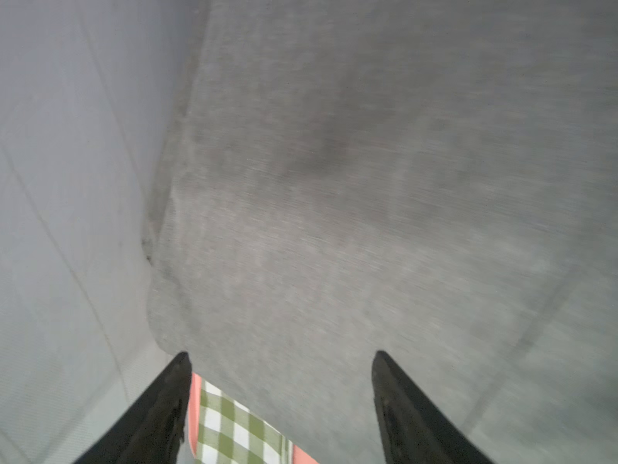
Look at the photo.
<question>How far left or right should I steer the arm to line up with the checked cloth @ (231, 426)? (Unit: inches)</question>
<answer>Left by 2.7 inches</answer>
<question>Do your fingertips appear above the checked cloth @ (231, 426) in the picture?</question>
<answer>Yes</answer>
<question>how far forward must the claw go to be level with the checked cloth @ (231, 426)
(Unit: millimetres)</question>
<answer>About 138 millimetres</answer>
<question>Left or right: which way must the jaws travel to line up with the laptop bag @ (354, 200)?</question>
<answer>Right</answer>
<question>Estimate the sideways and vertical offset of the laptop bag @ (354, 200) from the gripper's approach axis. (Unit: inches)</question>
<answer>Right by 1.5 inches and up by 1.4 inches</answer>
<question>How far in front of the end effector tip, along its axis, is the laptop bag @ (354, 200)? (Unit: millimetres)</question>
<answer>About 66 millimetres</answer>
